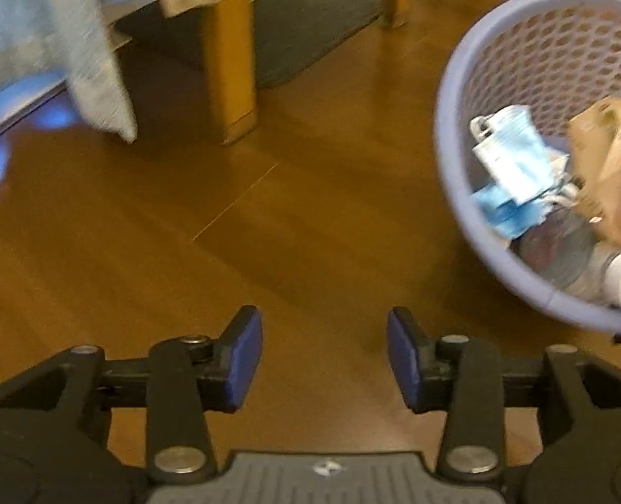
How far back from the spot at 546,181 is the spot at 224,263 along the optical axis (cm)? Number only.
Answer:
15.9
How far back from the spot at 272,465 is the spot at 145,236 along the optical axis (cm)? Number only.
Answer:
43.3
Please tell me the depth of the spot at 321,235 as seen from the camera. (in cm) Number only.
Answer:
49.4
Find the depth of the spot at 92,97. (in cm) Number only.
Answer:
48.0
